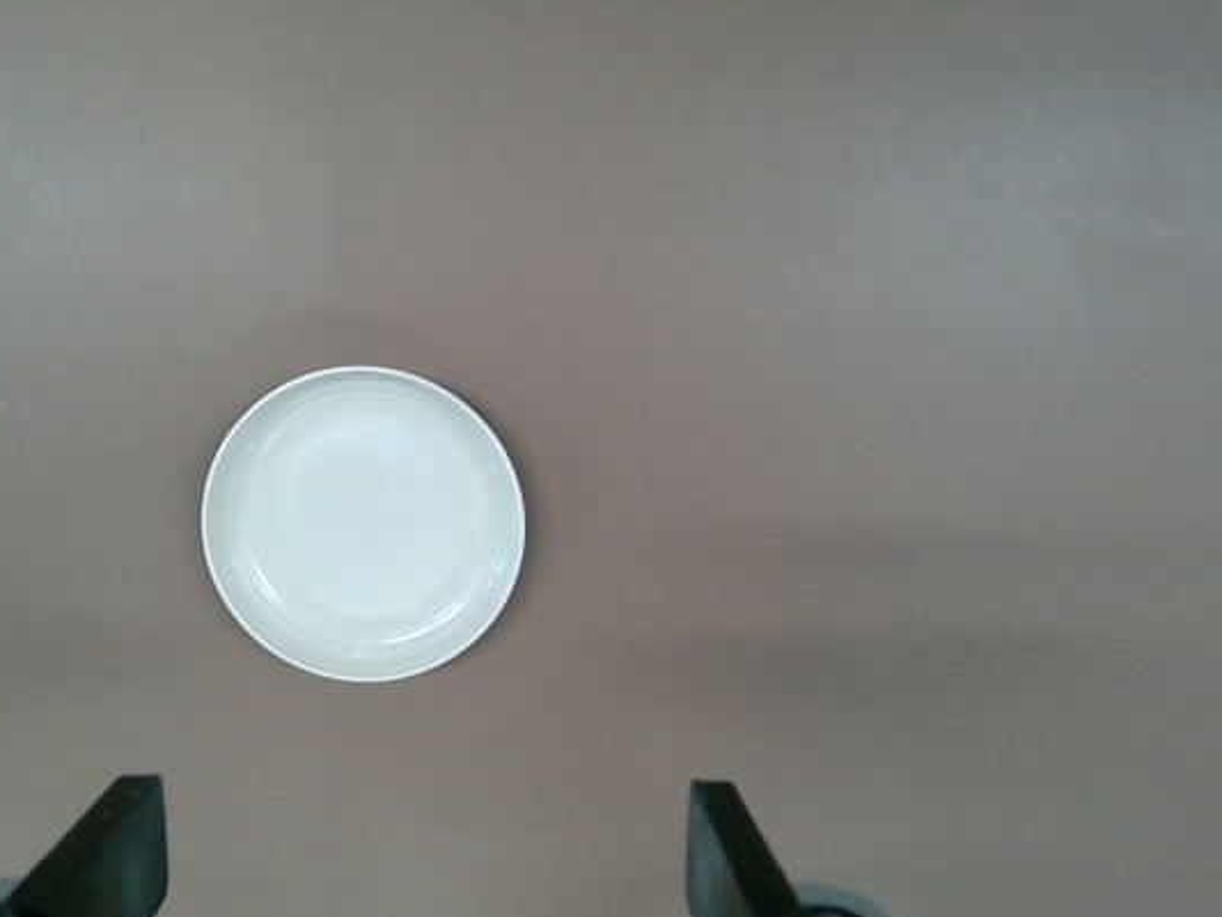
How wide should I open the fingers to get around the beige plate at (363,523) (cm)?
around 20.0 cm
